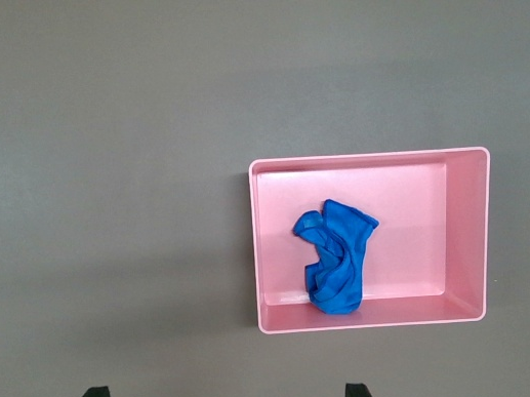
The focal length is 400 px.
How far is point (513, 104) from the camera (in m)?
0.602
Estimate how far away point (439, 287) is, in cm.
64.8
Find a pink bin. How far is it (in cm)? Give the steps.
Pixel: (426, 197)
Opposite edges: (254, 247), (485, 233)
Span in pixels = sqrt((485 - 254)**2 + (247 - 233)**2) = 231 px
Physical span ~ 33.3 cm
Depth = focal length * physical span / span in pixels = 400 * 33.3 / 231 = 57.7 cm
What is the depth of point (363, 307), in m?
0.624
